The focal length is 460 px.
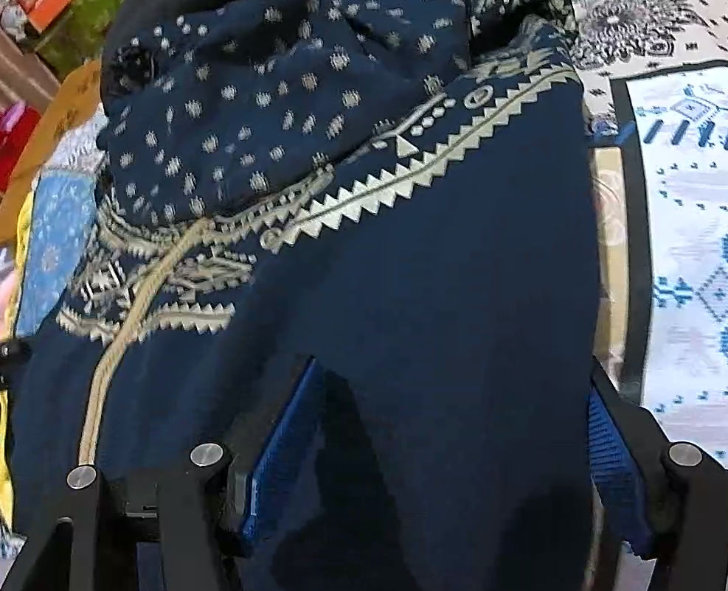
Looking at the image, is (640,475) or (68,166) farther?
(68,166)

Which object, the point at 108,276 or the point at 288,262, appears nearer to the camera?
the point at 288,262

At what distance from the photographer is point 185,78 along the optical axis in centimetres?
26.9

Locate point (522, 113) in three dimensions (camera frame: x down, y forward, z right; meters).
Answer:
(-0.061, 0.137, 0.052)

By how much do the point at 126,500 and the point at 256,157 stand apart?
191 millimetres

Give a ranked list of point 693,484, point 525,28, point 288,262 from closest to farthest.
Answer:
point 693,484 → point 288,262 → point 525,28

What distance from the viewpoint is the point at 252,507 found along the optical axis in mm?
72

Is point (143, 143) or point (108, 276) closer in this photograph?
point (108, 276)

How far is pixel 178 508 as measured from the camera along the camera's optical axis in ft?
0.221

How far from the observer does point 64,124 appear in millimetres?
772

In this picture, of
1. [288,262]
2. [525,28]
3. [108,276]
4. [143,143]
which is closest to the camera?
[288,262]

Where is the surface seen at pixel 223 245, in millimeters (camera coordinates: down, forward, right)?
(-23, 212, -68)

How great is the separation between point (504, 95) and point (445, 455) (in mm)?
120

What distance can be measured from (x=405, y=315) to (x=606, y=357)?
0.182 feet

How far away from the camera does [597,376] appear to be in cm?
9.7

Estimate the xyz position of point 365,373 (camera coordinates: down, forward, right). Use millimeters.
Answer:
(21, 122, 0)

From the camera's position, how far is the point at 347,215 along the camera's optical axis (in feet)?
0.484

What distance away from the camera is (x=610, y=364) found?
0.349 ft

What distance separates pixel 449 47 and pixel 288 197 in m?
0.108

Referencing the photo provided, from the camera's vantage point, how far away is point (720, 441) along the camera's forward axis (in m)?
0.085

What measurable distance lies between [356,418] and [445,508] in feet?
0.109

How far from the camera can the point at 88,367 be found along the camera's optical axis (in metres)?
0.191
